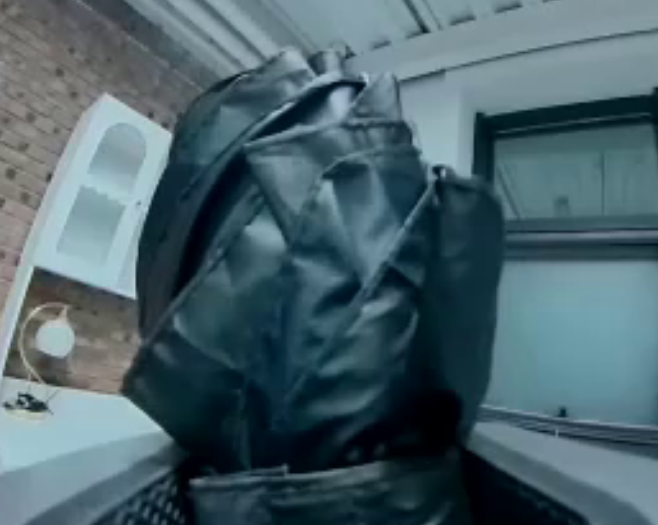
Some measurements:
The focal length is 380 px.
1. Which object has the greater depth, the spot at (39, 339) or the spot at (377, 523)?
the spot at (39, 339)
2. Depth to the spot at (590, 11), please. Report lengths in cm.
around 137 cm
3. How far does the spot at (451, 108) lie from the point of view of this shot in cm?
around 181 cm
4. Which is closer to where the photo was taken from, the spot at (441, 147) or the umbrella seen at (318, 288)?
the umbrella seen at (318, 288)
5. What is the direct line distance between the umbrella seen at (318, 288) and the spot at (39, 339) in cm?
around 158 cm
6. Tell me if the spot at (308, 19) is nearer to the camera than 130 cm.
no
7. How far away does the spot at (405, 72) sit from the point where this was shot in cm?
around 198 cm
